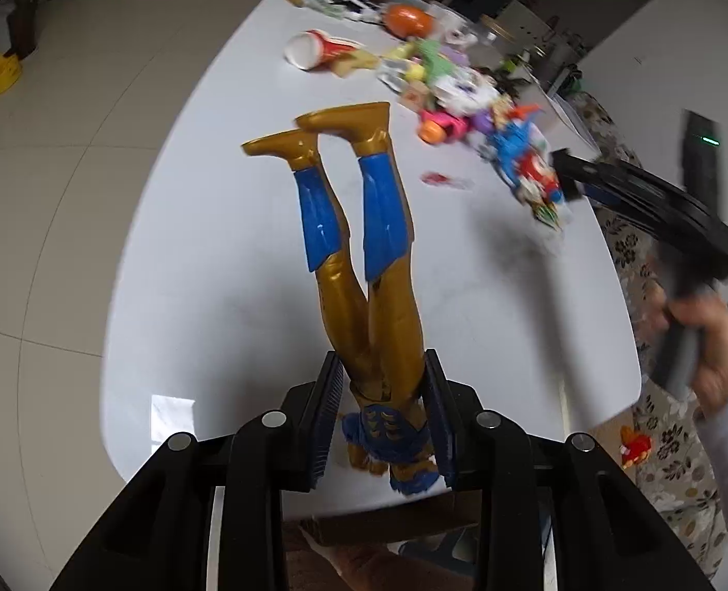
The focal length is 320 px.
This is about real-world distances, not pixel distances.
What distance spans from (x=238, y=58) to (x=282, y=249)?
281 millimetres

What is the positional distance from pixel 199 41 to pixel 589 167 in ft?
6.78

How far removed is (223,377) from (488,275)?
10.84 inches

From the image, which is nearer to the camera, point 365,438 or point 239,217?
point 365,438

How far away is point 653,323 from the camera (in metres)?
0.99

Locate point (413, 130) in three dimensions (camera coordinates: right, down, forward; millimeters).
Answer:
(63, -214, 369)

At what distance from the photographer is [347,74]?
362 millimetres

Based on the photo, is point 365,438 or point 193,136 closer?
point 365,438

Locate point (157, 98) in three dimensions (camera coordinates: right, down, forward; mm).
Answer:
(-956, -872, 1000)

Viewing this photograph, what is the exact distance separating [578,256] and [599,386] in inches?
8.84

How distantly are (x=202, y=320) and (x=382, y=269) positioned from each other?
0.507ft

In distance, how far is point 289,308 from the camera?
0.730ft

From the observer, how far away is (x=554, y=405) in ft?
0.99

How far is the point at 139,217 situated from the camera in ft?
0.63

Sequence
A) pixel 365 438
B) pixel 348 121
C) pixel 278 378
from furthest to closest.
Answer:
1. pixel 278 378
2. pixel 365 438
3. pixel 348 121

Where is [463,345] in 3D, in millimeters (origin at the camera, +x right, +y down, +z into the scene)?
(89, 46, 276)

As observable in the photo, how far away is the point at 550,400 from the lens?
30.2 centimetres

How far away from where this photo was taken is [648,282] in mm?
1026

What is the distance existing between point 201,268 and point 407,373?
6.68 inches

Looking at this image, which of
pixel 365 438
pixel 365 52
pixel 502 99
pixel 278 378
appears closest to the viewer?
pixel 365 438

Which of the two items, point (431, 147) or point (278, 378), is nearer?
point (278, 378)

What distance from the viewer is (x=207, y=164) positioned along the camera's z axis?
0.23 meters

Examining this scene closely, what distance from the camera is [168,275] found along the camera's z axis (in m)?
0.19
